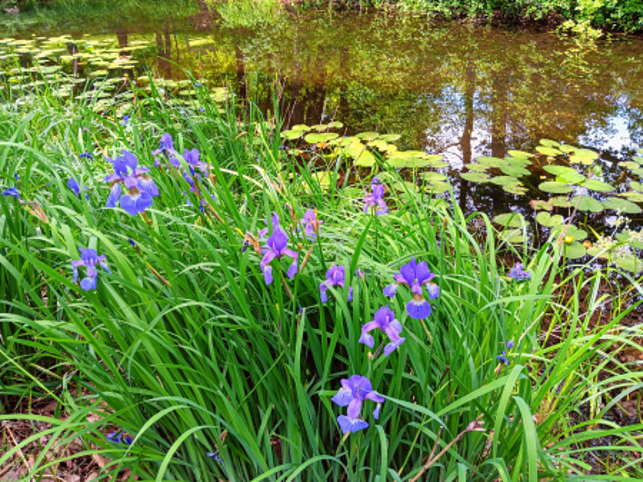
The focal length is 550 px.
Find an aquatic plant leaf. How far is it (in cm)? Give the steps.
Location: (569, 232)
Opposite edges: (552, 229), (586, 235)
Apparent span = √((586 - 552)² + (235 - 229)²) = 35 px
Actual span ≈ 18.0 cm
Depth = focal length × actual span / apparent span = 550 × 18.0 / 35 = 282.9 cm
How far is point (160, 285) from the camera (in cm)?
144.1
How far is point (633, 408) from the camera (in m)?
1.962
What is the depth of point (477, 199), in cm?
339.3
